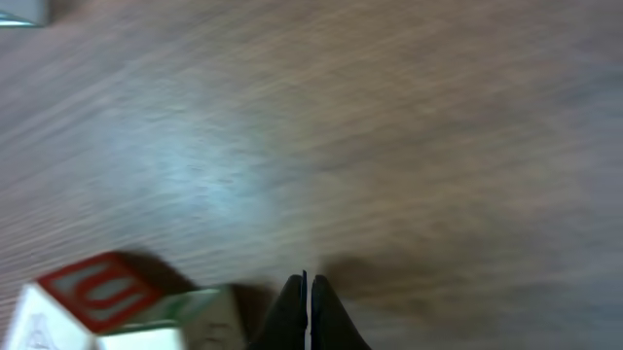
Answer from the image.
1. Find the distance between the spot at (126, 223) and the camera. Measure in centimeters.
12.3 centimeters
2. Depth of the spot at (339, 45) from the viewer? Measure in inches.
3.7 inches
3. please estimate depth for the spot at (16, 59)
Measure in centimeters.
13.2 centimeters
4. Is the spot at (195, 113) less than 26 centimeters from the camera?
yes
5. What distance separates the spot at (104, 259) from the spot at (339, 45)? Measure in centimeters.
11.6 centimeters
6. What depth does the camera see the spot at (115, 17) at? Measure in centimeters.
11.7 centimeters
